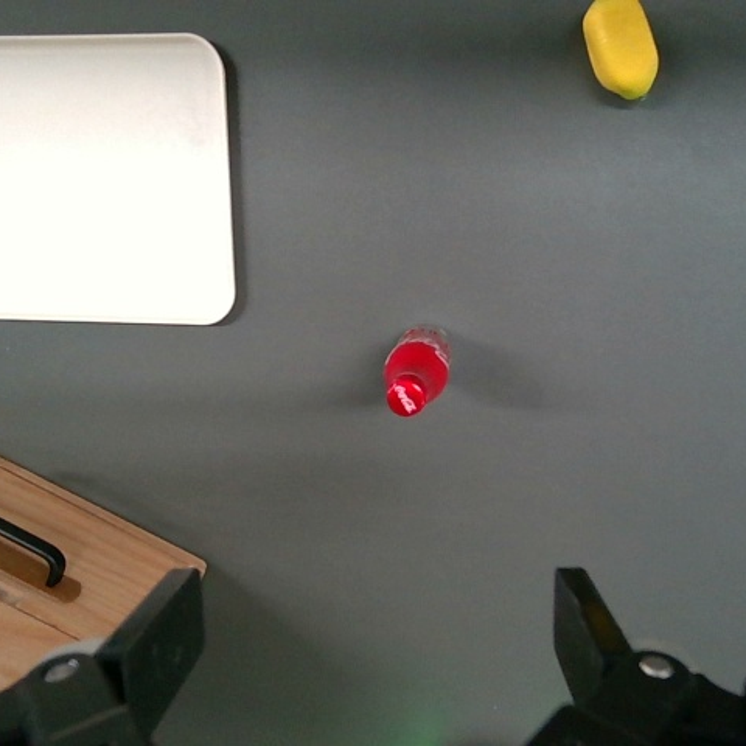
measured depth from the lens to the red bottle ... 45.5 cm.
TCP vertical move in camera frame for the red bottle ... Up.
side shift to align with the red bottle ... Right 1.5 cm.
